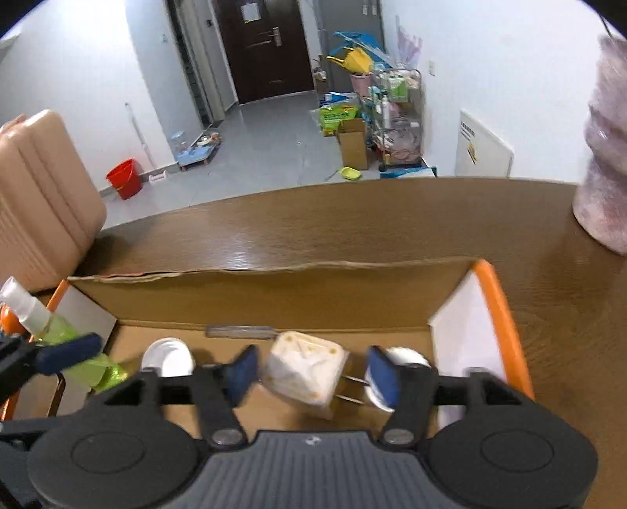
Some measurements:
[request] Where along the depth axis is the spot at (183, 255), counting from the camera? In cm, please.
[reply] 28.4 cm
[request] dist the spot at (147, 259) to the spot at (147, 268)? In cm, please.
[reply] 1.5 cm
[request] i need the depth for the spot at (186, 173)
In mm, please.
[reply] 2217 mm
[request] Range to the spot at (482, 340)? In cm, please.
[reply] 12.4 cm
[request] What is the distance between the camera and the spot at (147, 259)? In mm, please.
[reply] 292 mm
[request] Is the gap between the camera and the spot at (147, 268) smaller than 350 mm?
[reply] yes
